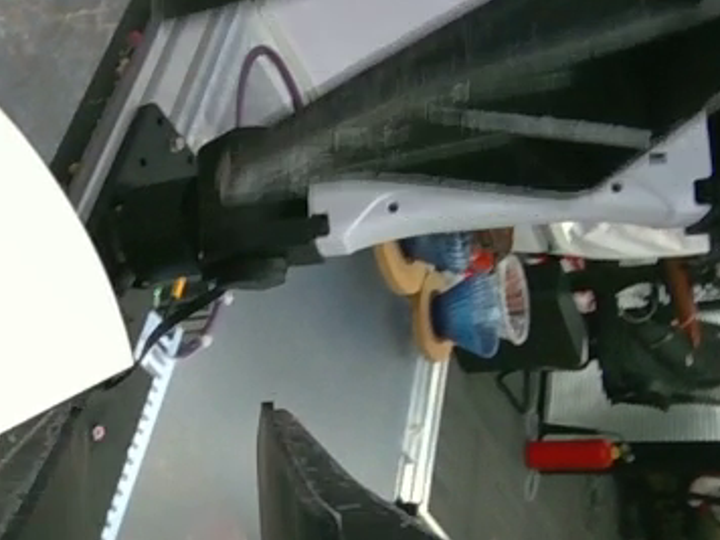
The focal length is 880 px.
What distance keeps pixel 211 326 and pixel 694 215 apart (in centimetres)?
33.2

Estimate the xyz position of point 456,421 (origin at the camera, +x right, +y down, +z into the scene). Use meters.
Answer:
(0.358, 0.603, 3.573)

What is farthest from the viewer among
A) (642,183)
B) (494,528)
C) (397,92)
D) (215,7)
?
(494,528)

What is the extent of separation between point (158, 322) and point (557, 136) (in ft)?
1.453

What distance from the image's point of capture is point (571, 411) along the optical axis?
174.54 inches

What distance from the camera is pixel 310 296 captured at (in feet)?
2.616

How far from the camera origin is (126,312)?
1.782 ft

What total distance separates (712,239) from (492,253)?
59.2 centimetres

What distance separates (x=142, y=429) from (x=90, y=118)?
0.207 metres

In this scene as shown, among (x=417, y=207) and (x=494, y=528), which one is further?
(x=494, y=528)

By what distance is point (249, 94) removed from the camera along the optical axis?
0.742m

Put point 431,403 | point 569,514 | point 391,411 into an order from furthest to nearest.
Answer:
point 569,514
point 431,403
point 391,411

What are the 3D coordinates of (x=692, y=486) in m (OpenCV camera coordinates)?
(1.681, 1.134, 4.906)

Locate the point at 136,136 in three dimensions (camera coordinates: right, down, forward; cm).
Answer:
(-15.3, -9.1, 58.4)

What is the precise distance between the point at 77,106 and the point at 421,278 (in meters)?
0.492

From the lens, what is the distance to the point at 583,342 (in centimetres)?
366.8

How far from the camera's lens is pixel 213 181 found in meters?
0.496

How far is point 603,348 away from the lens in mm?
4059

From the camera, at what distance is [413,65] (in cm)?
15.1

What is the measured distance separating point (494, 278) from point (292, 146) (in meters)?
0.891

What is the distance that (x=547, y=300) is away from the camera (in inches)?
137.75

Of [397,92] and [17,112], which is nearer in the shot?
[397,92]
